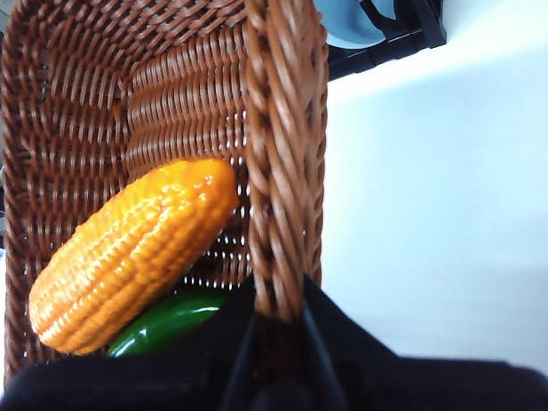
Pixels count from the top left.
distance from camera to point column 433, row 62? I need it in mm. Answer in JSON.
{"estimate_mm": 394}
From the camera, how far is point column 186, row 233? I need it in mm. Answer in JSON.
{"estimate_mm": 146}
Estimate the distance from the camera to point column 381, row 241. I need it in mm. Answer in JSON.
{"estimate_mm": 348}
How far away does point column 516, row 114 sit from the point where this was shot? I need it in mm. Answer in JSON.
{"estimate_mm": 320}
How far into the scene is point column 363, row 309, counting from the camera? I need it in mm. Answer in JSON.
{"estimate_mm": 332}
how far point column 493, row 30 from point column 363, row 309
I need it in mm. Answer in JSON.
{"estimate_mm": 280}
how far between point column 186, row 233 and point column 516, row 114
I need it in mm. Answer in JSON.
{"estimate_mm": 297}
